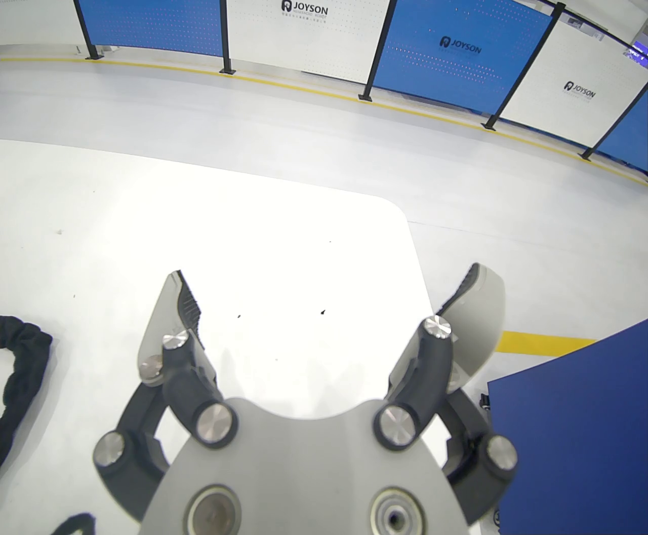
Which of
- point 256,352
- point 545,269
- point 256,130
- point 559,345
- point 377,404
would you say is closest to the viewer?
point 377,404

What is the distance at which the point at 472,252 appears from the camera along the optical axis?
1.34 meters

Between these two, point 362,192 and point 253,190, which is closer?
point 253,190

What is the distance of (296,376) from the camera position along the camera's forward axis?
0.761 ft

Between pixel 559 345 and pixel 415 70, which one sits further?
pixel 415 70

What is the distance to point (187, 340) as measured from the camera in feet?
0.28

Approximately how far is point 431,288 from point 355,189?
0.74m

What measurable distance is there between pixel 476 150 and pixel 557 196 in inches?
31.87

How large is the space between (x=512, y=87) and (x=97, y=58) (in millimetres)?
4273

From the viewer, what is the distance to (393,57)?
2164 millimetres

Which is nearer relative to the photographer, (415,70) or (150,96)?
(150,96)

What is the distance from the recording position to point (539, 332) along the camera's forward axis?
1.10 m

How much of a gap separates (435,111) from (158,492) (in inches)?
130.21

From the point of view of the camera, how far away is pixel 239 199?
14.73 inches

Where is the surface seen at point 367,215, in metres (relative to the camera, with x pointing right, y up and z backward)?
(0.091, 0.073, -0.399)

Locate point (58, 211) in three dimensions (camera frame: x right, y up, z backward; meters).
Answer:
(-0.340, 0.065, -0.310)

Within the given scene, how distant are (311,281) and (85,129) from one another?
6.842 feet

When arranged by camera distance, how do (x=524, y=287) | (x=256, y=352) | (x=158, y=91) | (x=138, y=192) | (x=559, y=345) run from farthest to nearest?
1. (x=158, y=91)
2. (x=524, y=287)
3. (x=559, y=345)
4. (x=138, y=192)
5. (x=256, y=352)

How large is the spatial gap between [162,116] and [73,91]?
35.96 inches

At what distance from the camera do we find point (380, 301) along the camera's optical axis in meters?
0.30

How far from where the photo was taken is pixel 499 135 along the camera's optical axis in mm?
2539

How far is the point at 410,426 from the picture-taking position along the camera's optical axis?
0.06m

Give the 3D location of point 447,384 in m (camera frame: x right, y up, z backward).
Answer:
(0.042, -0.039, -0.071)
